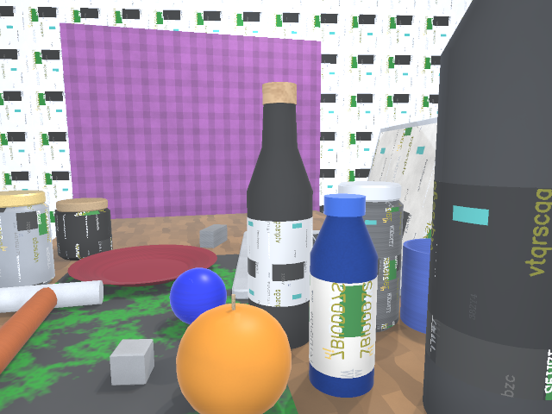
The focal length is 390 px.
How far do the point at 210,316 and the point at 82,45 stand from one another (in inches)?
37.61

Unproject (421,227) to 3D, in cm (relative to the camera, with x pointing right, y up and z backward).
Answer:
(19.0, -2.6, -50.7)

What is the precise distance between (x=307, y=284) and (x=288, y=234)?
52mm

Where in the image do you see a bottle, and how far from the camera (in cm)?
[342, 300], 26.7 cm

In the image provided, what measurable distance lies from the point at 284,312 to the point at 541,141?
0.228 meters

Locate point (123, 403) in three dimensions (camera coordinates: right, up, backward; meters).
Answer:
(-0.106, -0.137, -0.271)

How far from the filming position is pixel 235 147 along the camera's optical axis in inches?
42.70

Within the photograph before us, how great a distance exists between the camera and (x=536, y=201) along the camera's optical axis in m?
0.196

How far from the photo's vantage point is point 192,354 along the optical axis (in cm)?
23.3

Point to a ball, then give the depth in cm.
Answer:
(197, 293), 36.7 cm

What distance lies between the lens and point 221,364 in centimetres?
22.5

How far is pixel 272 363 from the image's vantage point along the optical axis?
23.4 centimetres

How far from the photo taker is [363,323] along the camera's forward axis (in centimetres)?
27.1

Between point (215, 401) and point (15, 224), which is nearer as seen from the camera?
point (215, 401)

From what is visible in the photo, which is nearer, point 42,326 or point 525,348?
point 525,348

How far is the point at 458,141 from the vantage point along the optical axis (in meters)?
0.219

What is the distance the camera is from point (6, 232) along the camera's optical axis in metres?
0.471

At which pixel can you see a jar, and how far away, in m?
(83,228), 0.623 m

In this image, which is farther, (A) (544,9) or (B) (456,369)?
(B) (456,369)

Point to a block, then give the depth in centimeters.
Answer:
(132, 362), 28.8 centimeters

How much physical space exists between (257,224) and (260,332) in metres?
0.113
